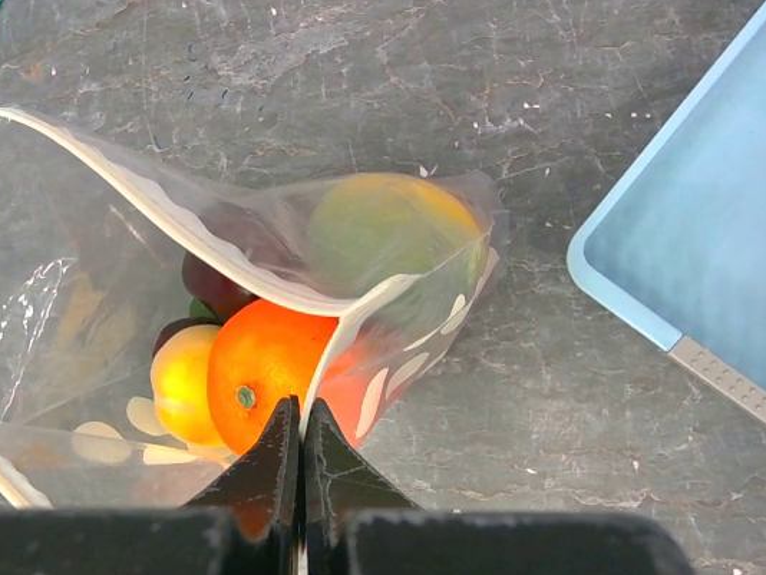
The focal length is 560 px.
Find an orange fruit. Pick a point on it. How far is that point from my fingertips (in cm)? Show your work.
Where the fingertips would meet: at (302, 405), depth ~ 14.9 cm
Orange fruit: at (181, 362), depth ~ 25.2 cm
Ahead = object depth - fingertip depth = 25.2 - 14.9 = 10.3 cm
Right of the fingertips ~ -5.6 cm
Down from the fingertips ~ -0.8 cm
Total distance = sqrt(ahead**2 + right**2 + down**2) = sqrt(10.3**2 + (-5.6)**2 + (-0.8)**2) = 11.8 cm
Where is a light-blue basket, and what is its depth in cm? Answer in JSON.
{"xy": [672, 253], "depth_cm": 32.1}
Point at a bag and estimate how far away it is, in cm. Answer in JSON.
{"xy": [82, 310], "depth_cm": 24.2}
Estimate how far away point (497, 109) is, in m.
0.349
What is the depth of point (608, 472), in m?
0.337
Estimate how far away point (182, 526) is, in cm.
3.4
